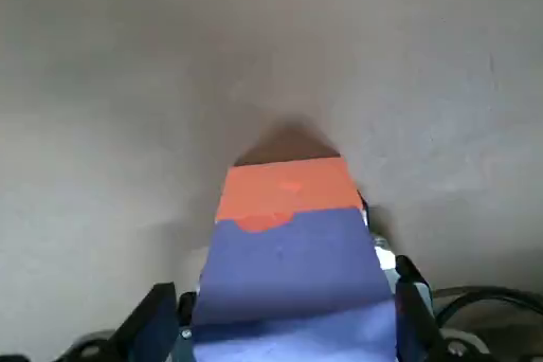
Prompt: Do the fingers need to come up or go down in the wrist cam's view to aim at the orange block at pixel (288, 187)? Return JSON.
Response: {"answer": "up"}

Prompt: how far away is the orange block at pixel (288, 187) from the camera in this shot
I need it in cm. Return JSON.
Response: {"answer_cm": 19.1}

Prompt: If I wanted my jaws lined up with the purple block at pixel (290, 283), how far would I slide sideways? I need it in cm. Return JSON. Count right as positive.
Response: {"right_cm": 0.2}

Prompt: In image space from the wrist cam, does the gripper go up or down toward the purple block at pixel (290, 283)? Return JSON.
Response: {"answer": "up"}

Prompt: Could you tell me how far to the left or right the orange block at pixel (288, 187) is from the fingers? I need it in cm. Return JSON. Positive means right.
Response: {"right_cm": -0.2}

